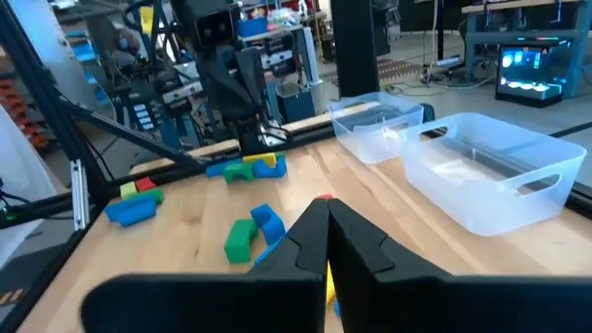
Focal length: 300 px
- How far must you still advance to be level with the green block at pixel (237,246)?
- 9.4 inches.
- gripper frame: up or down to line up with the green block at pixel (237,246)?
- Down.
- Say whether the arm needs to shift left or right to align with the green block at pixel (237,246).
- Left.
